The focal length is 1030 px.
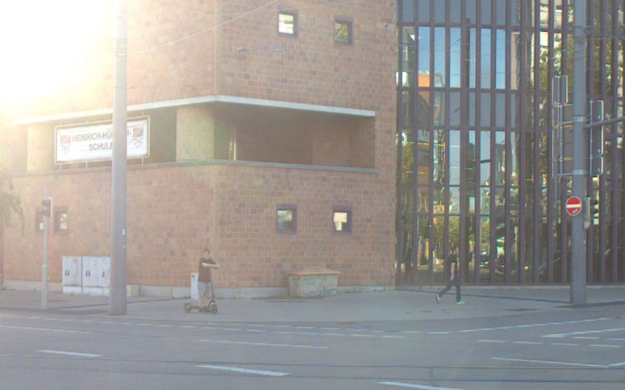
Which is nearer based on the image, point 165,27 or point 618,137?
point 165,27

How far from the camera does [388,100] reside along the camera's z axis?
39170mm

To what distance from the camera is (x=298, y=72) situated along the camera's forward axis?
36946mm

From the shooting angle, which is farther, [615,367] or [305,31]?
[305,31]

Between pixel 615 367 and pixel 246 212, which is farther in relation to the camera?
pixel 246 212

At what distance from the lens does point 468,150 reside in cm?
4632

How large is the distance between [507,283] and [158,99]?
1496cm

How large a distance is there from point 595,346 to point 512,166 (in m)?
28.7

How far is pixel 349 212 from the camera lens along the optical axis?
38.0m

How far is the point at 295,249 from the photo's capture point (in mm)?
36624

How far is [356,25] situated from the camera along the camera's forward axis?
38.5 metres

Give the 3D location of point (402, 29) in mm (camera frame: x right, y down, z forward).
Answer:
(3467, -6092, 40173)

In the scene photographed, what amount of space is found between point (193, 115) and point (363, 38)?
7.13 metres

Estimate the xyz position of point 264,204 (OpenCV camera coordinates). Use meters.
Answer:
(-1.68, 0.31, 35.97)

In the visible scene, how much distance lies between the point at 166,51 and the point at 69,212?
765 centimetres

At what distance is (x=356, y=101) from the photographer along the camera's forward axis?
126 feet

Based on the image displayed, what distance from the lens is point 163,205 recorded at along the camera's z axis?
1438 inches

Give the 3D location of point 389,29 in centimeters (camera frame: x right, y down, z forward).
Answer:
(291, -597, 3929)

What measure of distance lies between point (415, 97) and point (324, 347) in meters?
24.5

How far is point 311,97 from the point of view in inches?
1465

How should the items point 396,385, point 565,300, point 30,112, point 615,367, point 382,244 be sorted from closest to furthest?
point 396,385, point 615,367, point 565,300, point 382,244, point 30,112

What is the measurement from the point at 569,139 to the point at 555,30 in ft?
26.5

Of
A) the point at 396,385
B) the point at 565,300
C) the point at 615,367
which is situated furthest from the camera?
the point at 565,300
